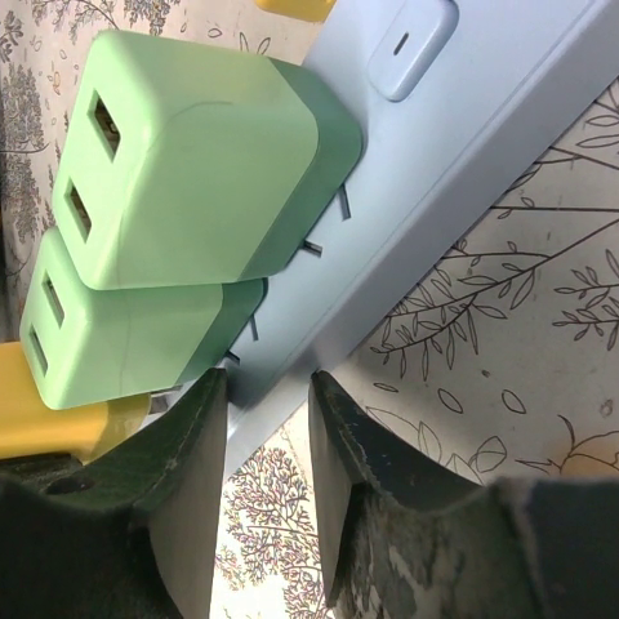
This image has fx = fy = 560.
1. Which word, right or left, makes 'the yellow plug seen at [3, 426] is not to the ___ of the gripper' false from the camera's view?
Left
2. In a frame centered on the yellow plug seen at [3, 426] with image x pointing right, is the x coordinate of the blue power strip seen at [497, 90] negative or positive?
Positive
3. If the photo is revealed on screen with a downward wipe, which of the blue power strip seen at [497, 90] or the yellow plug seen at [3, 426] shows up first?
The blue power strip
4. If this scene were split into depth-ordered layers for compositing, would the layer for the yellow plug seen at [3, 426] sit below the layer for the blue power strip seen at [497, 90]?
Yes
5. With +z pointing forward from the camera, does the blue power strip seen at [497, 90] have the lesser z coordinate compared with the yellow plug seen at [3, 426]?
Yes
